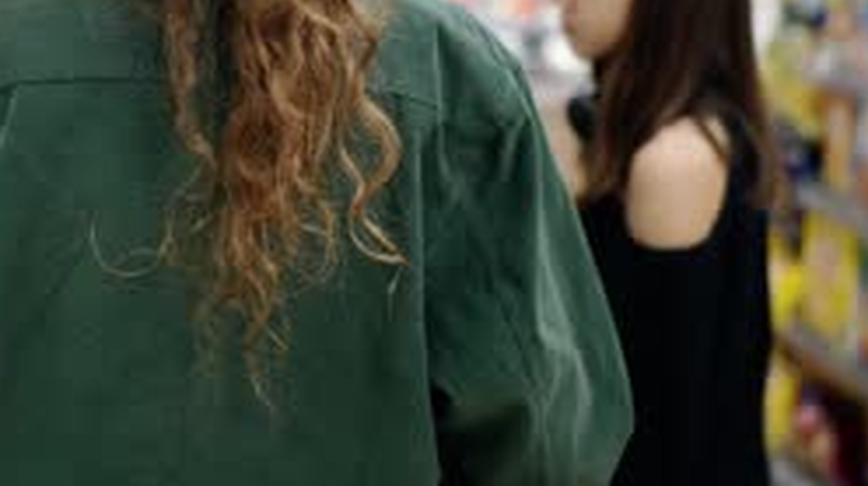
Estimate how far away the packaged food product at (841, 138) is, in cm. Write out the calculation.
Edge pixels: (840, 96), (836, 191)
Physical span: about 23.9 cm
Span in the image = sqrt((840 - 836)^2 + (191 - 96)^2) = 95 px
Focal length: about 1410 px
Distance = focal length * physical span / span in the image = 1410 * 23.9 / 95 = 354.7 cm
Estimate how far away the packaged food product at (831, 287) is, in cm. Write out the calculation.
Edge pixels: (834, 219), (826, 339)
Physical span: about 30.2 cm
Span in the image = sqrt((834 - 826)^2 + (339 - 219)^2) = 120 px
Distance = focal length * physical span / span in the image = 1410 * 30.2 / 120 = 354.9 cm
